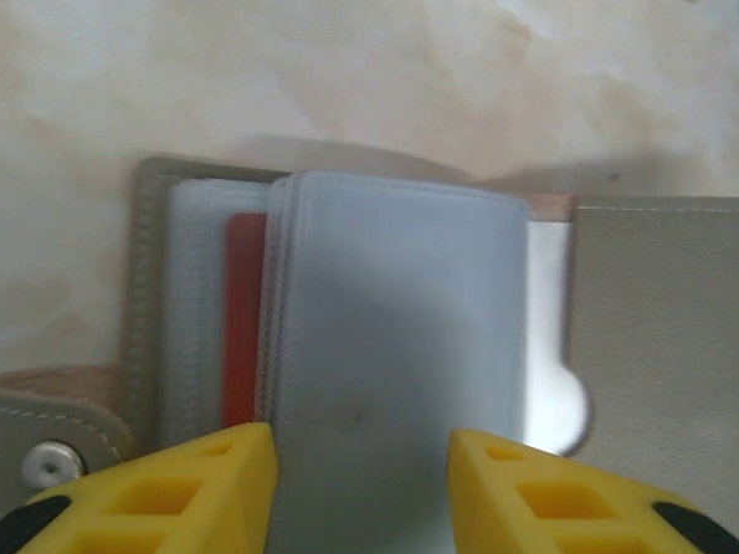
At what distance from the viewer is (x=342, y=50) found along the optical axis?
115mm

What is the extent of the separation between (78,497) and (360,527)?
0.07 m

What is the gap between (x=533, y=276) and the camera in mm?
132

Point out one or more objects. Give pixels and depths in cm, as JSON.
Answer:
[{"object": "red credit card", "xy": [242, 318], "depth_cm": 11.0}, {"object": "snap", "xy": [47, 463], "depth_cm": 9.1}]

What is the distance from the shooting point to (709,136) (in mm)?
153

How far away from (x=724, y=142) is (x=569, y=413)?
10.3 cm

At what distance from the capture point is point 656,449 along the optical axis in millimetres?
119

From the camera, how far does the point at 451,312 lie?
0.395 feet

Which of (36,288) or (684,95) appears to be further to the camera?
(684,95)

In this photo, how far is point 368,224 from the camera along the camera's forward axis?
114mm

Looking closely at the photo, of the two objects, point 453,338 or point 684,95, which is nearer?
point 453,338

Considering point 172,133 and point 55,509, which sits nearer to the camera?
point 55,509

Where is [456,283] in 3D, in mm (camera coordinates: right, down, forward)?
(21, 2, 121)

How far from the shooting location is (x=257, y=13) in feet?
0.35

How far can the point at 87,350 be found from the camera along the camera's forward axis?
0.10 m

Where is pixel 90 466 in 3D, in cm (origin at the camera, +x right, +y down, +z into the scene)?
(-5.4, 3.6, 9.2)

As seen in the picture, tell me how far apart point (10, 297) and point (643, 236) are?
0.473 ft

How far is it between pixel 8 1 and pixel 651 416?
167 mm
